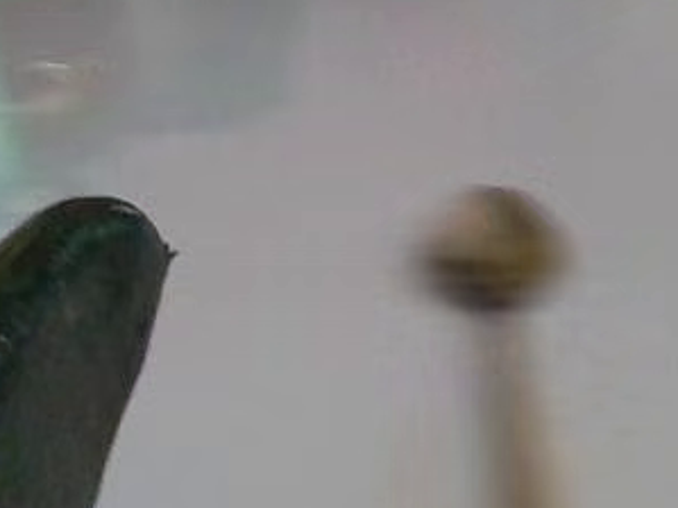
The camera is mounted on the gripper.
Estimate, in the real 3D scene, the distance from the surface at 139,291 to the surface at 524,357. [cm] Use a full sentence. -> The distance from the surface at 139,291 to the surface at 524,357 is 17.2cm.
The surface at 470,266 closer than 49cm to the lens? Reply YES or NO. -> YES.
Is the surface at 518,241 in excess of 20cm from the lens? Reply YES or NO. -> YES.
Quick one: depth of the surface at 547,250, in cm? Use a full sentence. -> From the lens, the surface at 547,250 is about 29.5cm away.
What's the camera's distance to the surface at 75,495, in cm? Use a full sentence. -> The surface at 75,495 is at a depth of 8.0cm.
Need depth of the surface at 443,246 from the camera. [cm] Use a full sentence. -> Along the camera's viewing axis, the surface at 443,246 is 30.4cm out.
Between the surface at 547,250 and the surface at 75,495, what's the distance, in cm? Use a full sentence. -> Measured in 3D, the distance from the surface at 547,250 to the surface at 75,495 is 23.3cm.
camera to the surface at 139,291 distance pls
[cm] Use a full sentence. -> Looking through the camera, the surface at 139,291 is about 9.8cm away.
